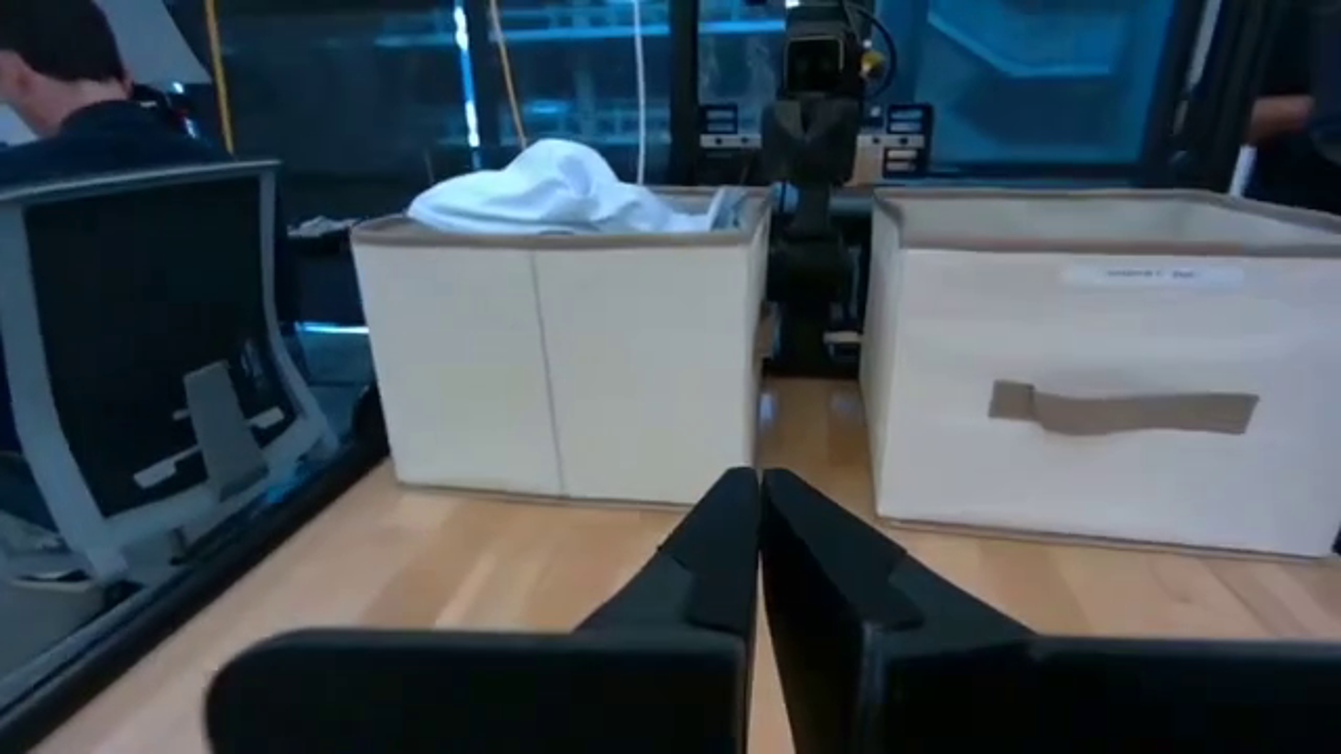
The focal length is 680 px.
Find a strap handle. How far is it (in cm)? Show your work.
Location: (1122, 409)
Opposite edges: (989, 406), (1249, 418)
Apparent size = √((1249 − 989)² + (418 − 406)²) = 260 px
Physical size ≈ 15.5 cm
Depth = focal length × physical size ÷ apparent size = 680 × 15.5 ÷ 260 = 40.5 cm
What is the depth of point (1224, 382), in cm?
40.9
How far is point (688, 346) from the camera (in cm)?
45.2
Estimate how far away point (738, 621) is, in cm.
6.2
